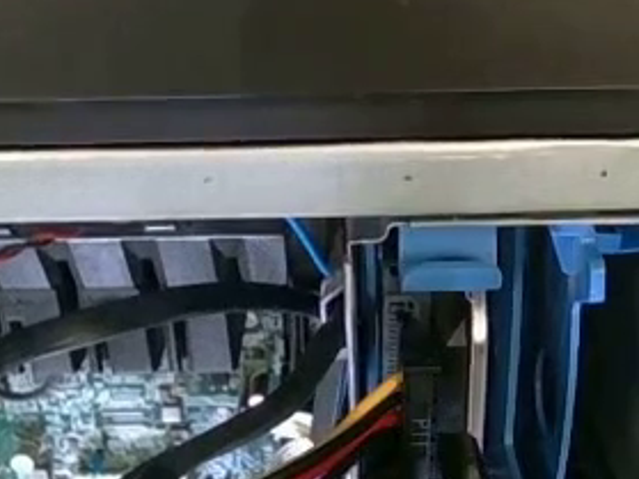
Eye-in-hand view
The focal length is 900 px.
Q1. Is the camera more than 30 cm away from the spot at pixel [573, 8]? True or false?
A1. False

